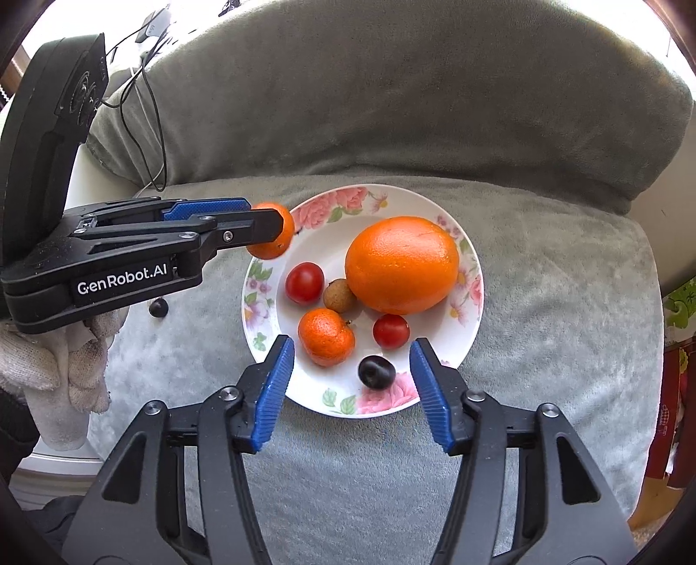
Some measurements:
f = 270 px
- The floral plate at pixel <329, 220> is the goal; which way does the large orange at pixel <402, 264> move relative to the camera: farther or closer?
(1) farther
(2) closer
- 1
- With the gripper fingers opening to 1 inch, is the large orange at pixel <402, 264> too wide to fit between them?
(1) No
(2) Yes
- 2
